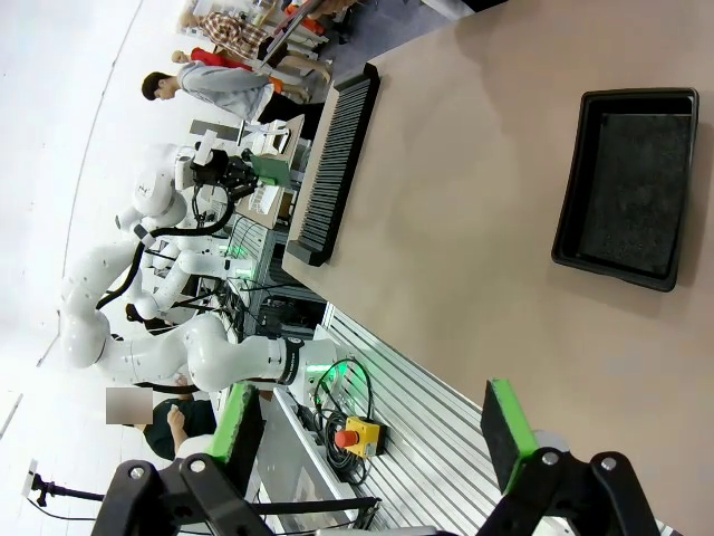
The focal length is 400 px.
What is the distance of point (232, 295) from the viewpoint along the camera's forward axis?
2.289m

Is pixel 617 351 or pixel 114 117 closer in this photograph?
pixel 617 351

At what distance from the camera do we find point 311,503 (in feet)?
2.197

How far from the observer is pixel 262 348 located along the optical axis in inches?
38.95

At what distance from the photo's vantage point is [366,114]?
33.64 inches

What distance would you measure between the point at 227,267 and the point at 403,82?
1.536 metres

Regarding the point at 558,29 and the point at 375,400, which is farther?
the point at 375,400

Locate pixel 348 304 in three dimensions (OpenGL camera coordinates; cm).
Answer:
(-2.0, -5.6, -78.5)

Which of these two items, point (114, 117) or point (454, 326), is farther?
point (114, 117)

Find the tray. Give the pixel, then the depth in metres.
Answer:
[626, 185], 0.324 metres

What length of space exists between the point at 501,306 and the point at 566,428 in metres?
0.166

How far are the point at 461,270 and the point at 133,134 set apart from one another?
4.909m

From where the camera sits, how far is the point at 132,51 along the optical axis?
3.713 metres

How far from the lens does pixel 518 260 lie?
44.8 cm

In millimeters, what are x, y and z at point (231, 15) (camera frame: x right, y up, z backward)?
(-1301, 2662, -3349)

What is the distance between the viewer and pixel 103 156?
401.6 centimetres

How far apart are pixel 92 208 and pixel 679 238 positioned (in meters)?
5.347

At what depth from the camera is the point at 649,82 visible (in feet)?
1.001
